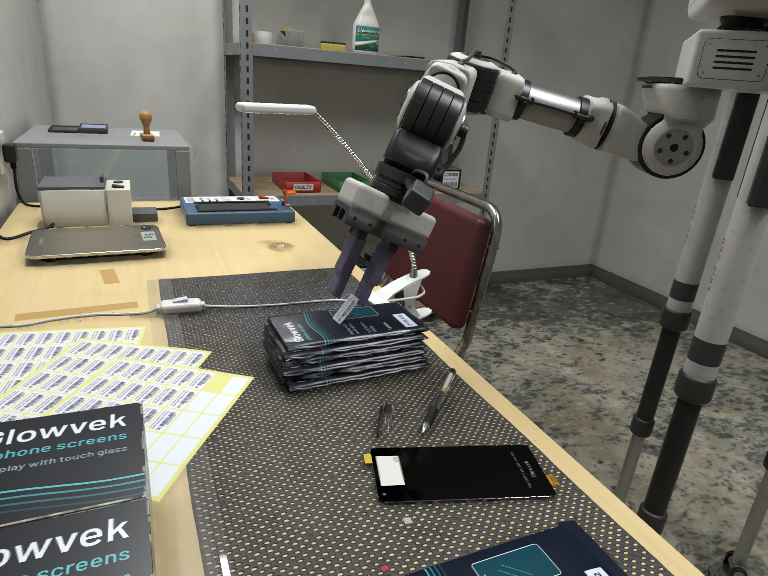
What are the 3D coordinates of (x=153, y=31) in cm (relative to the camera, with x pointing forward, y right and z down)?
(211.2, -88.5, -98.5)

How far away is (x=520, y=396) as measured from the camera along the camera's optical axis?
2079 millimetres

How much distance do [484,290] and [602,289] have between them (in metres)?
2.43

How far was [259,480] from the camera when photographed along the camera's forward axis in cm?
47.4

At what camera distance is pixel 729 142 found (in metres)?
1.02

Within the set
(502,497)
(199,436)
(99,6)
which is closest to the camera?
(502,497)

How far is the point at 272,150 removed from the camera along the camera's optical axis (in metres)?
2.45

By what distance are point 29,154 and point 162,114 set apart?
1.01 meters

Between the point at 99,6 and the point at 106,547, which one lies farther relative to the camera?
the point at 99,6

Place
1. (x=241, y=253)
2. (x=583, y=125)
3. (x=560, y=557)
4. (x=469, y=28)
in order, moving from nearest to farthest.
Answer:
1. (x=560, y=557)
2. (x=583, y=125)
3. (x=241, y=253)
4. (x=469, y=28)

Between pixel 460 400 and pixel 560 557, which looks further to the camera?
pixel 460 400

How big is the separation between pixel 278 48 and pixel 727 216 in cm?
222.7

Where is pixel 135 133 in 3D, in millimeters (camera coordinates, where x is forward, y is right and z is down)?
(1588, -717, -446)

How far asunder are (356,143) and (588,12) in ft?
4.67

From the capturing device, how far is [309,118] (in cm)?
246.7

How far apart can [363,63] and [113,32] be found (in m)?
0.94

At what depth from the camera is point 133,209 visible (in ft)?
3.97

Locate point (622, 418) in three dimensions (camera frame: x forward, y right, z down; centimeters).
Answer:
(198.9, 86.2, 47.2)

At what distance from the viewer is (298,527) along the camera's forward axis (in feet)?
1.41

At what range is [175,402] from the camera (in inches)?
22.51

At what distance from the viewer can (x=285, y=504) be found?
45.0cm

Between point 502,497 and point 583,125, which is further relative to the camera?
point 583,125

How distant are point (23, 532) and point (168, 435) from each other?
0.23 m
